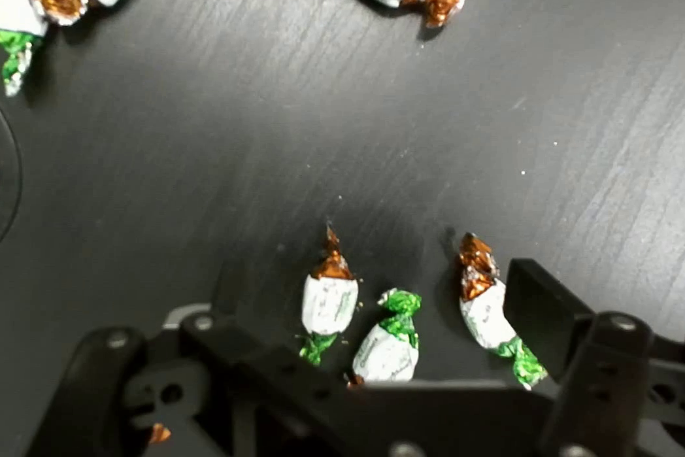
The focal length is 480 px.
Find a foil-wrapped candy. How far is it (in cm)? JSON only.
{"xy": [331, 289], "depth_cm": 18.0}
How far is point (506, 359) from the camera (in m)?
0.202
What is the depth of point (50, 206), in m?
0.190
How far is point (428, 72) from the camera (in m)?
0.183
